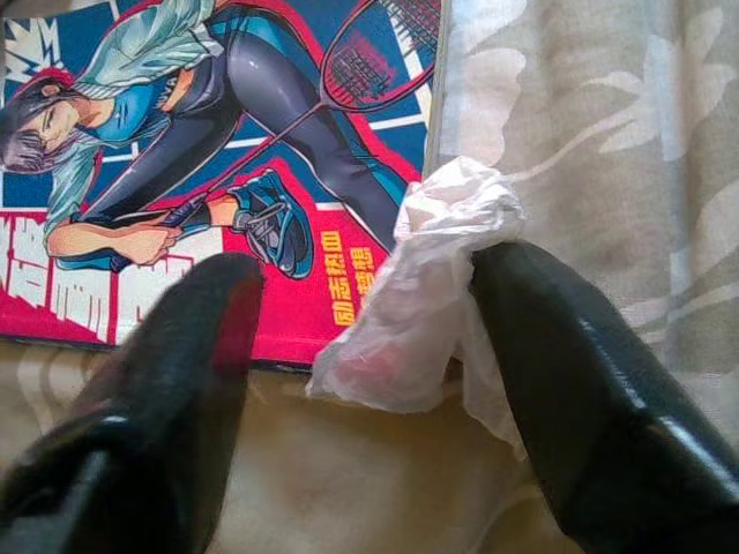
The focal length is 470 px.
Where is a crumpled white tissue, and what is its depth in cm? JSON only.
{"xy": [420, 289], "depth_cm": 10.0}
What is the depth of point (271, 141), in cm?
15.1
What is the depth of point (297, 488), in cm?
12.7
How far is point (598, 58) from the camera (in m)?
0.130
